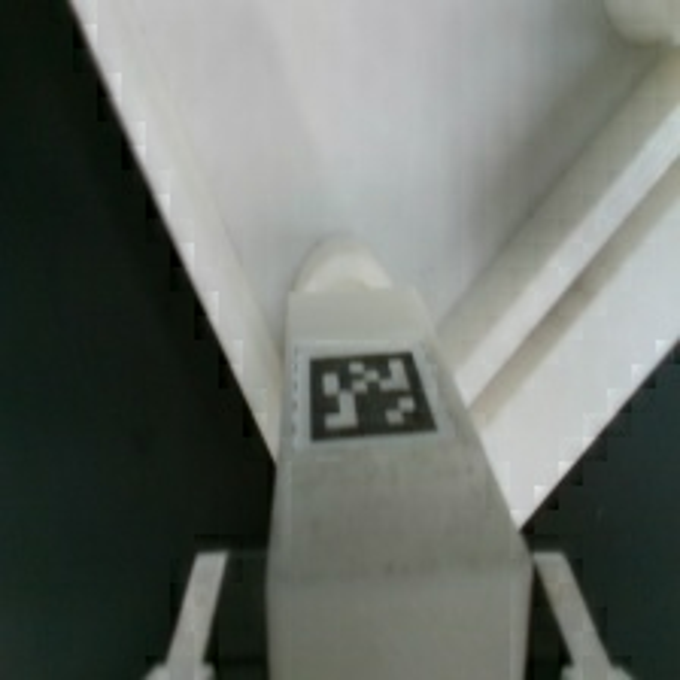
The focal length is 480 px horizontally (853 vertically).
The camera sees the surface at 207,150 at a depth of 14 centimetres.
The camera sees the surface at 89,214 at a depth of 14 centimetres.
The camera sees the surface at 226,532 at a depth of 16 centimetres.
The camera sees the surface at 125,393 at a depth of 15 centimetres.
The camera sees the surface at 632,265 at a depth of 13 centimetres.
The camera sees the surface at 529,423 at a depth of 14 centimetres.
